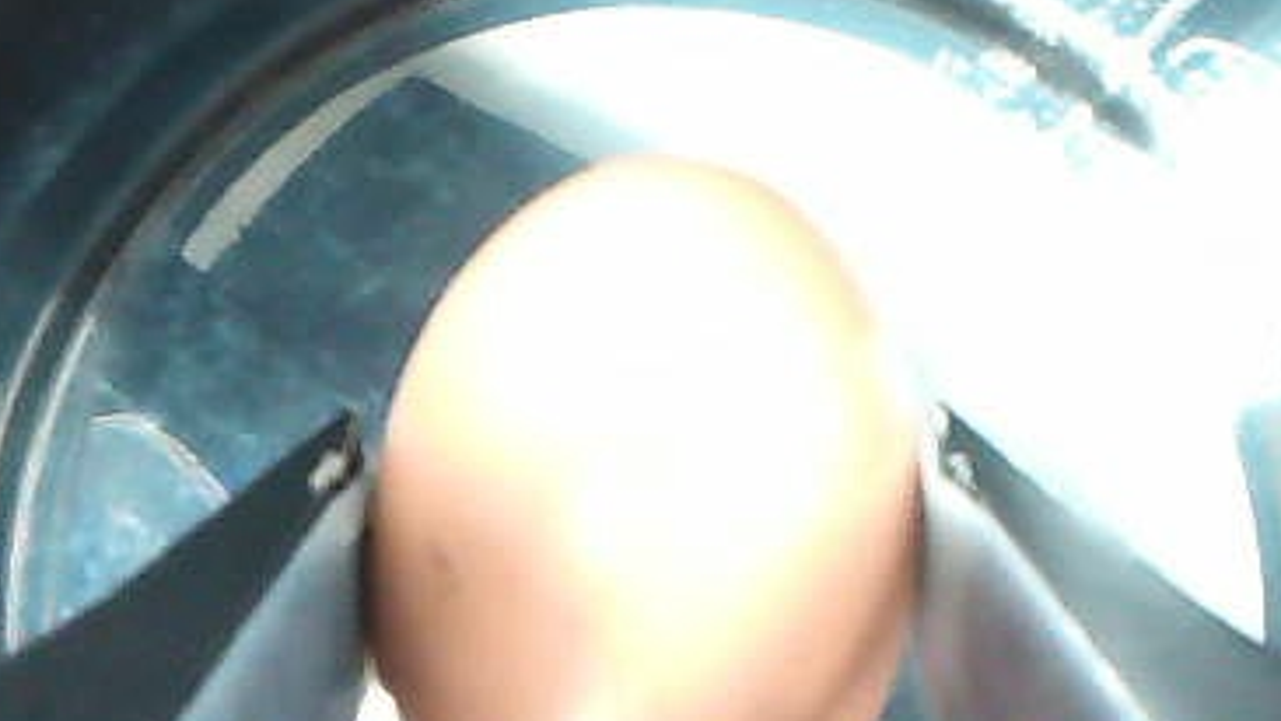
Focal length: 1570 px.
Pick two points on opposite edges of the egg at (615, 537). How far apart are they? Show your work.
True size ≈ 3.9 cm
Edges: (374, 520), (918, 559)
Apparent size = √((918 - 374)² + (559 - 520)²) = 545 px
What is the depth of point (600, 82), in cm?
18.5
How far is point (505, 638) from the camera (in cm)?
10.2
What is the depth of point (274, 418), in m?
0.17
